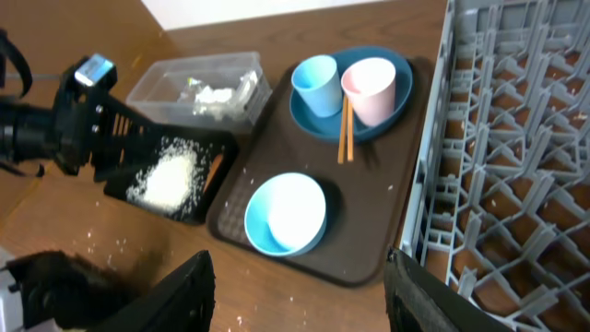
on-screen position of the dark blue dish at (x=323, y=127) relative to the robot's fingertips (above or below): Above
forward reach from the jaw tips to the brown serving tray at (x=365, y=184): 12.3 inches
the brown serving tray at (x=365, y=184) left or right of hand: Right
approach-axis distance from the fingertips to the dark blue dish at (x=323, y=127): 16.9 inches
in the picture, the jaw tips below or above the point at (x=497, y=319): Above
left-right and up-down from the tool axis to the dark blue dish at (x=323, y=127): Right 2.0 inches / down 3.4 inches
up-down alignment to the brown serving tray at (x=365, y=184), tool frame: Down 5.4 inches
